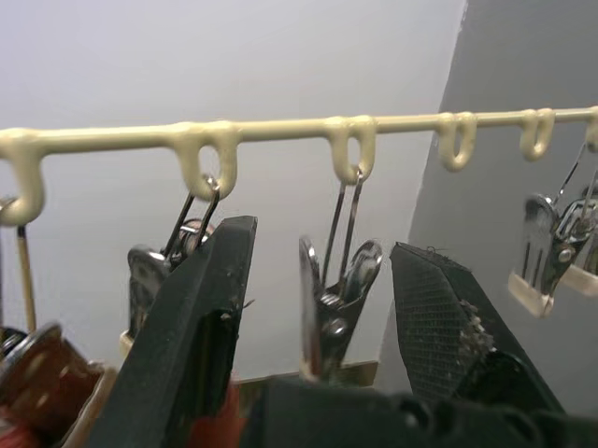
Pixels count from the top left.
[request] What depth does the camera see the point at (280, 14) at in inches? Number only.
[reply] 21.4
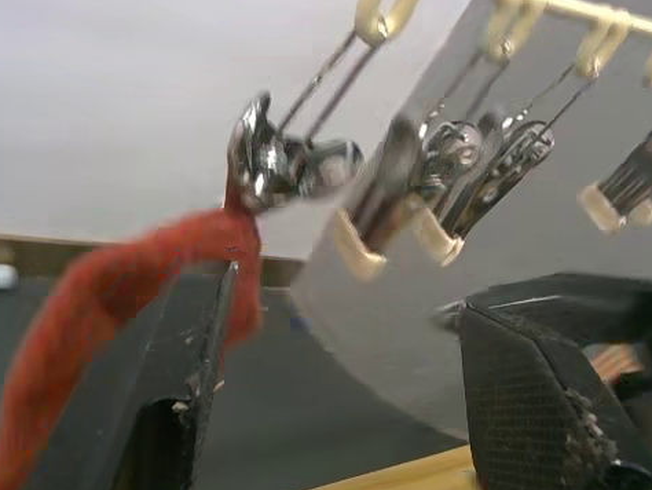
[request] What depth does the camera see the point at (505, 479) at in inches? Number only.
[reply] 3.1
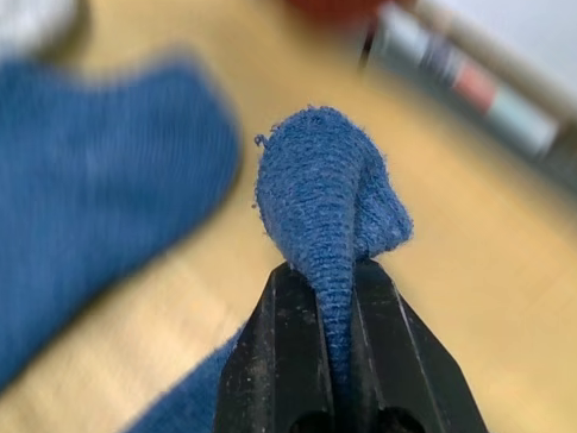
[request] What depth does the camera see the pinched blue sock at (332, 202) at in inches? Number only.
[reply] 3.4
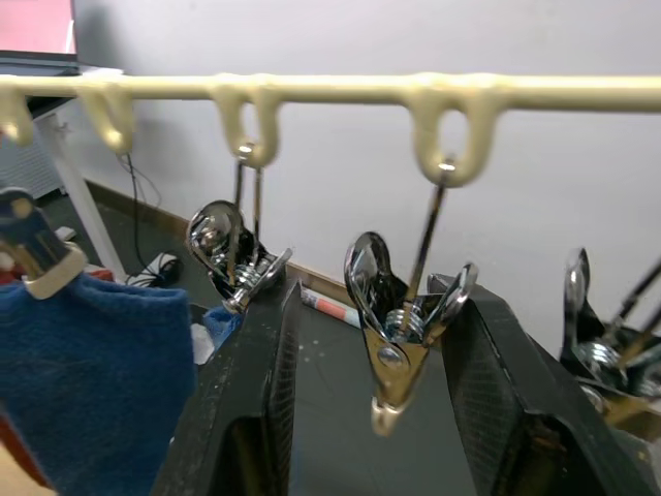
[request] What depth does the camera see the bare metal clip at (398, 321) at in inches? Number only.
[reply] 3.4
